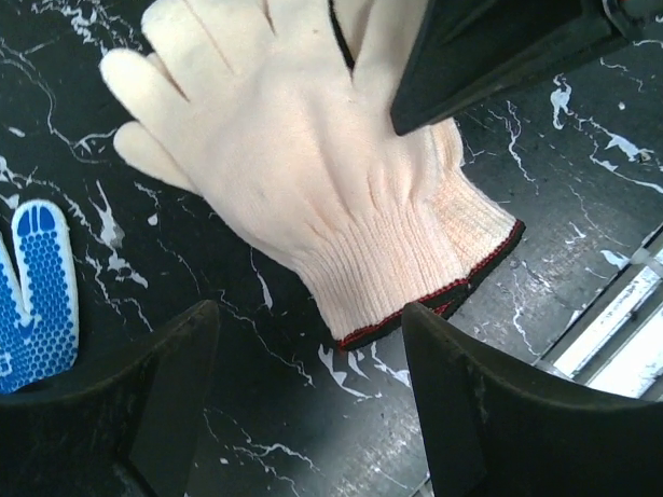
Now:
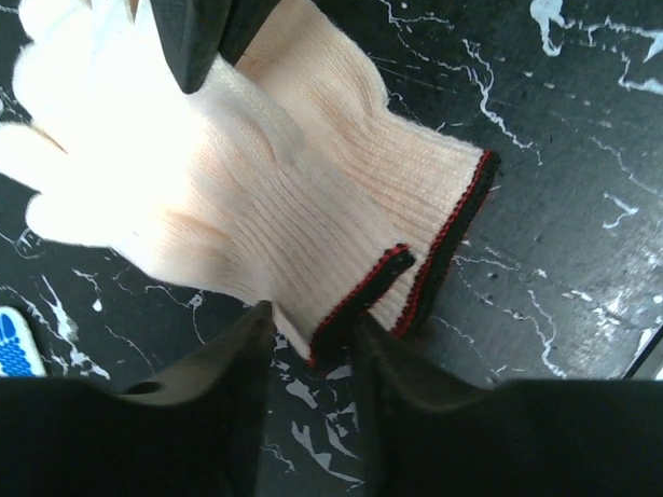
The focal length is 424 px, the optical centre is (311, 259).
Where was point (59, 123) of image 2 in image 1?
[179, 54]
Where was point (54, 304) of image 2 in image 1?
[103, 209]
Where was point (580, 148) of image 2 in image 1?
[562, 190]
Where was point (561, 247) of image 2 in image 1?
[538, 249]
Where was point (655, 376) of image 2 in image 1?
[575, 341]
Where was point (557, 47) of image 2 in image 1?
[561, 125]
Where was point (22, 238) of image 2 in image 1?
[82, 142]
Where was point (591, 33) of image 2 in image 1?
[581, 123]
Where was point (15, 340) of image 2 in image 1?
[52, 234]
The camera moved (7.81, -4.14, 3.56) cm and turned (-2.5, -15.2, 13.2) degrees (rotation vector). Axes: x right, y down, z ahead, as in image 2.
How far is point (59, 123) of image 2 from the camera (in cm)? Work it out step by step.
Match in image 1: (179, 54)
Lens distortion: small
With the camera's turn undone = (179, 54) rotated by (2.5, 15.2, -13.2) degrees = (250, 66)
Disparity in x = 250 − 59 = 191 px
Pixels from centre = 250 − 311 = -61 px
Depth = (focal length × move right − pixels from centre × move ahead) ÷ disparity = (424 × 7.81 − (-61) × 3.56) ÷ 191 = (3311.44 − (-217.16)) ÷ 191 = 3528.6 ÷ 191 = 18.5 cm
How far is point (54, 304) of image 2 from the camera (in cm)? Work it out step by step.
Match in image 1: (103, 209)
Lens distortion: small
With the camera's turn undone = (103, 209) rotated by (2.5, 15.2, -13.2) degrees = (221, 228)
Disparity in x = 221 − 54 = 167 px
Pixels from centre = 221 − 311 = -90 px
Depth = (focal length × move right − pixels from centre × move ahead) ÷ disparity = (424 × 7.81 − (-90) × 3.56) ÷ 167 = (3311.44 − (-320.4)) ÷ 167 = 3631.84 ÷ 167 = 21.7 cm
